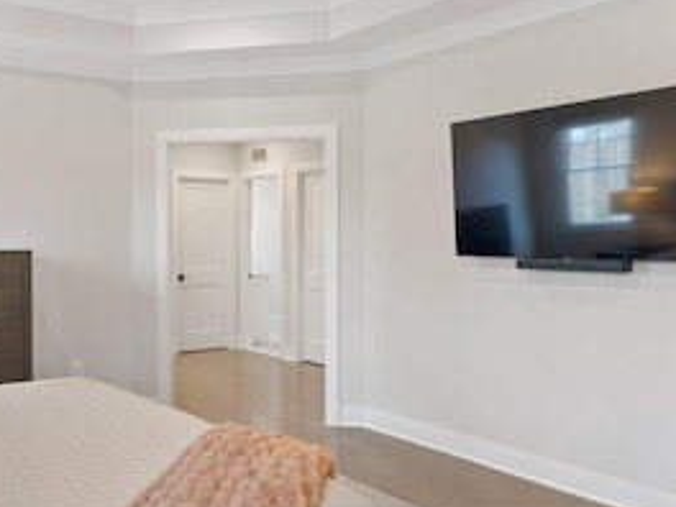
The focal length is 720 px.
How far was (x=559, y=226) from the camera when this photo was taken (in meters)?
3.89

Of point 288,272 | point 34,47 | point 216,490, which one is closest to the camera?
point 216,490

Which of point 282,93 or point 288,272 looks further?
point 288,272

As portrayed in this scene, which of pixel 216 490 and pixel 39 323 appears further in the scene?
pixel 39 323

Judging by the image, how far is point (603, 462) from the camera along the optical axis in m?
3.86

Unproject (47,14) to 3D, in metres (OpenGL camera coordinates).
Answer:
(-1.83, 1.50, -4.29)

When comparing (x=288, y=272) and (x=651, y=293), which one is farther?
(x=288, y=272)

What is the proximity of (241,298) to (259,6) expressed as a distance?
4411 millimetres

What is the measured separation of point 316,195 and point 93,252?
10.4 feet

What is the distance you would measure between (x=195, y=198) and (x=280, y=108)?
10.5 ft

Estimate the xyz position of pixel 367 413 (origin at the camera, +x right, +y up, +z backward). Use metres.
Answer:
(0.16, -1.10, -5.09)

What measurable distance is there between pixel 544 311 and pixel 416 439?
4.15ft

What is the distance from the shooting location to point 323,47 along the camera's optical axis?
470 cm

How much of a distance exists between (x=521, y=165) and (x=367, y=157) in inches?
50.6

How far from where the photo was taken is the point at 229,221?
8.28m

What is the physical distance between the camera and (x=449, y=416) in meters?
4.59

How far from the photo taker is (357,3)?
433 cm

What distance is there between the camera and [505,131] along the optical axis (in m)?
4.10

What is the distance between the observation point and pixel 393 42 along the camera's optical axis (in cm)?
466

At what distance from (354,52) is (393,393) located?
7.47 ft

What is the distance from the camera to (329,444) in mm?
4630

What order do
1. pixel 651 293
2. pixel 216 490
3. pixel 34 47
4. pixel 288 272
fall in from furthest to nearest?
pixel 288 272
pixel 34 47
pixel 651 293
pixel 216 490

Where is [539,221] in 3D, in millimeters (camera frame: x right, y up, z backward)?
(1007, 170, -3973)
